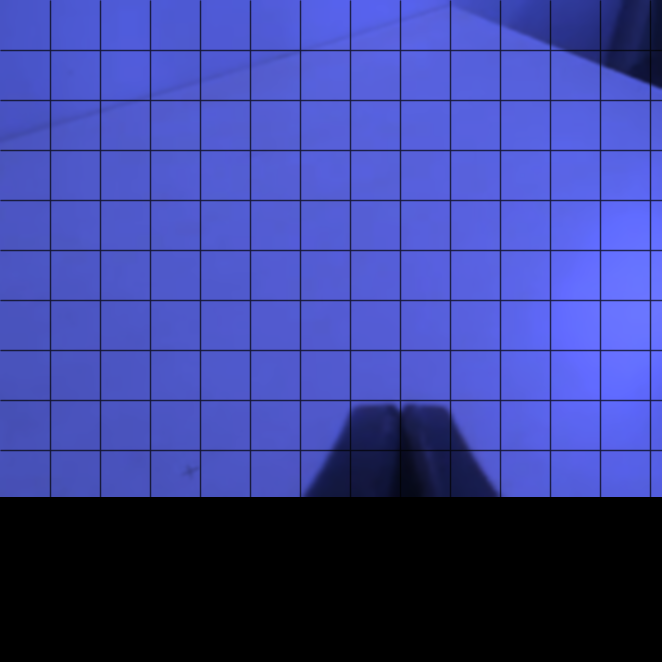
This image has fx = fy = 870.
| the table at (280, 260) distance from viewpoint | 25.2 inches |
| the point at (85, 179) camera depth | 28.2 inches |
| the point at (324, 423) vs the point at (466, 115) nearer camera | the point at (324, 423) |
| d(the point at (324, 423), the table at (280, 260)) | 6.4 inches |
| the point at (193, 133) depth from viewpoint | 31.1 inches |
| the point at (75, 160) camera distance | 29.0 inches |
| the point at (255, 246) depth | 25.7 inches |
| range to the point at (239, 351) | 22.0 inches |
